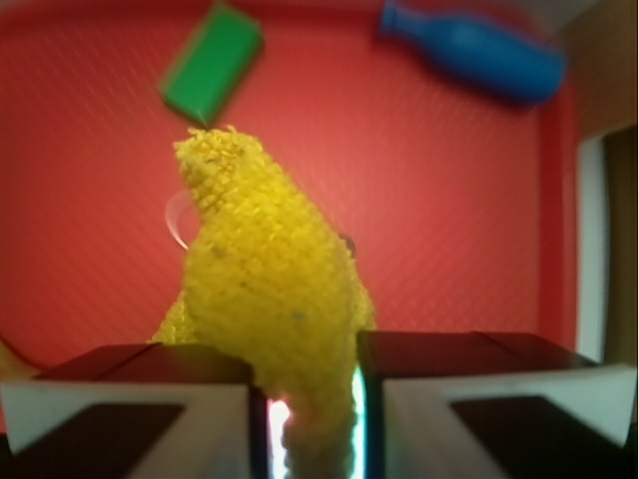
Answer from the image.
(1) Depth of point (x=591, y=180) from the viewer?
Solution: The distance between the lens and point (x=591, y=180) is 21.7 centimetres.
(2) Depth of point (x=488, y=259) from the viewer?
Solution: The distance between the lens and point (x=488, y=259) is 20.5 centimetres.
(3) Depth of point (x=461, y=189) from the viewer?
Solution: The distance between the lens and point (x=461, y=189) is 20.2 centimetres.
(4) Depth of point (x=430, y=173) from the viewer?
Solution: The distance between the lens and point (x=430, y=173) is 19.8 centimetres.
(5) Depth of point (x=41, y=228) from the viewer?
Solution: The distance between the lens and point (x=41, y=228) is 17.0 centimetres.
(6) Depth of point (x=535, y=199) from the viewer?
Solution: The distance between the lens and point (x=535, y=199) is 21.0 centimetres.
